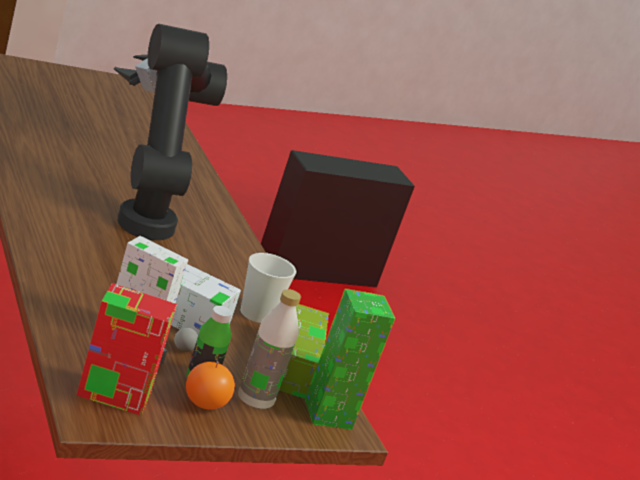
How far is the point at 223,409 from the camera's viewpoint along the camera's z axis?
1.860 m

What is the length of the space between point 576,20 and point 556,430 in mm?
3064

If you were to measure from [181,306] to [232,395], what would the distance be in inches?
7.98

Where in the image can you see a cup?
[265, 284]

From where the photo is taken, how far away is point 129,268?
6.293 ft

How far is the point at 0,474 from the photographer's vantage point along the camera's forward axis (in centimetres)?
257.0

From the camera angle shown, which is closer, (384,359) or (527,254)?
(384,359)

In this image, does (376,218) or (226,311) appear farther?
(376,218)

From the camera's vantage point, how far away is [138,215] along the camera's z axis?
229.9 cm

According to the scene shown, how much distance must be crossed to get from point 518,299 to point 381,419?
3.865 ft

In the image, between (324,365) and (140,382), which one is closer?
(140,382)

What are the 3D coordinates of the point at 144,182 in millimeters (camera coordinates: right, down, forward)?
(-332, -109, 2250)

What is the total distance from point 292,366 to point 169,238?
512mm

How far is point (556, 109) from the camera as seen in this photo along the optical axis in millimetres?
6256

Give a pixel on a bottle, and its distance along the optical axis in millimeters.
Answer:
(212, 339), 1862 millimeters

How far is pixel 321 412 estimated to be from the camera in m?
1.891

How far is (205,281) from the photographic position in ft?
6.702

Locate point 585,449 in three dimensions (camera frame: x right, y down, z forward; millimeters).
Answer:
(770, 607, 3447)

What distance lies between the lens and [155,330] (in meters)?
1.717
